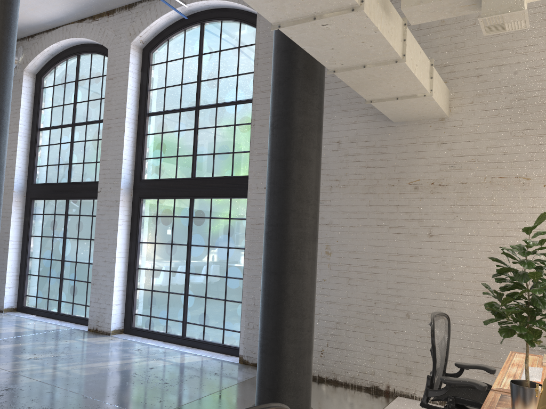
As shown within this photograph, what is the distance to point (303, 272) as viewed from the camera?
4330 mm

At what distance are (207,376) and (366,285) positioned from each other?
2126 mm

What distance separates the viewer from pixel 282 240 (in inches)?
171

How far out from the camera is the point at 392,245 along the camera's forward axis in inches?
206

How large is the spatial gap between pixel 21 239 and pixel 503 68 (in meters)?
8.80

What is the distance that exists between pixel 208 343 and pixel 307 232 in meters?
3.19

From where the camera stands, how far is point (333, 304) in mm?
5545

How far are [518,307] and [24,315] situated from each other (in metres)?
8.77

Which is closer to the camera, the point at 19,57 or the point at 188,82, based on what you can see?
the point at 188,82

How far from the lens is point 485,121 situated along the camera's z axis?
4844 mm

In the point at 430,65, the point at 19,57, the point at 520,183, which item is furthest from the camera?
the point at 19,57

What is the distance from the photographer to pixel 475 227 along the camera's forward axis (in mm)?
4811

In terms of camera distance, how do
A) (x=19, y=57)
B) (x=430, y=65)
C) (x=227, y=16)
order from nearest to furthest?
(x=430, y=65) → (x=227, y=16) → (x=19, y=57)

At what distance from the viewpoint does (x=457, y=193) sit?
493 cm

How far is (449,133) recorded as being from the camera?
502 cm

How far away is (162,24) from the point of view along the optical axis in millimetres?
7606

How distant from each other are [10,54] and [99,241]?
609 cm

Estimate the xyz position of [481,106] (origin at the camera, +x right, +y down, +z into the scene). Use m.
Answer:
(2.15, -1.08, 4.88)

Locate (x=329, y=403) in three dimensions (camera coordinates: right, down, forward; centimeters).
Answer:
(57, 193, 476)

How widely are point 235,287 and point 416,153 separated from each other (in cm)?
310

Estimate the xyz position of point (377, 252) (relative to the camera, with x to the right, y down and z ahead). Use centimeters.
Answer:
(117, 46, 533)

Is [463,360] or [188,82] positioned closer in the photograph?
[463,360]
